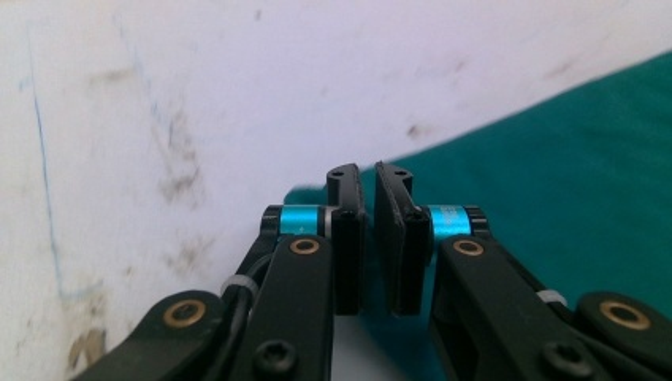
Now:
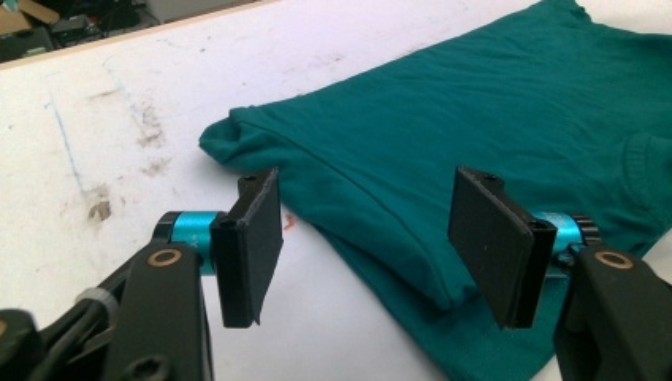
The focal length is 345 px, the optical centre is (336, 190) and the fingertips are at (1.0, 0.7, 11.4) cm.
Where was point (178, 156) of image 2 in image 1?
[226, 234]
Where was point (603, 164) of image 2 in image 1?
out of view
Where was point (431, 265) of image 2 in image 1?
out of view
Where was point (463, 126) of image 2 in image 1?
out of view
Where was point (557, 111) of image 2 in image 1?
out of view
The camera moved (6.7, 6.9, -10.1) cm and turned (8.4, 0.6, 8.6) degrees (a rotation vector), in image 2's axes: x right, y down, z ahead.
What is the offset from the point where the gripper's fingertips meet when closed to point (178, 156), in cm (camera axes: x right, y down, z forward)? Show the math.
Match in image 1: (226, 234)
Lens distortion: small
Without the rotation = (226, 234) rotated by (-8.4, -0.6, -8.6) degrees = (230, 304)
Parallax in y = 304 - 156 = 148 px
Pixels from centre = 304 - 190 = 114 px
Depth = (focal length * move down - pixels from centre * move ahead) / parallax = (345 * 6.9 - 114 * (-10.1)) / 148 = (2380.5 - (-1151.4)) / 148 = 3531.9 / 148 = 23.9 cm
Right of the camera = (x - centre x) * depth / focal length = (178 - 336) * 23.9 / 345 = -10.9 cm
Down from the camera = (y - centre y) * depth / focal length = (156 - 190) * 23.9 / 345 = -2.4 cm
Offset = (right, down, depth) - fingertips = (-10.9, -2.4, 23.9) - (1.0, 0.7, 11.4) = (-11.9, -3.1, 12.5) cm
If I closed now, would that point be between the fingertips? no
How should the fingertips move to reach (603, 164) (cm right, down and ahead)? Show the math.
Match in image 1: out of view, so can't triangulate
Estimated depth ≈ 18.9 cm
Right of the camera ≈ 14.8 cm
Down from the camera ≈ -1.5 cm
Offset = (right, down, depth) - fingertips = (14.8, -1.5, 18.9) - (1.0, 0.7, 11.4) = (13.8, -2.2, 7.5) cm
If I closed now, would that point be between the fingertips? no
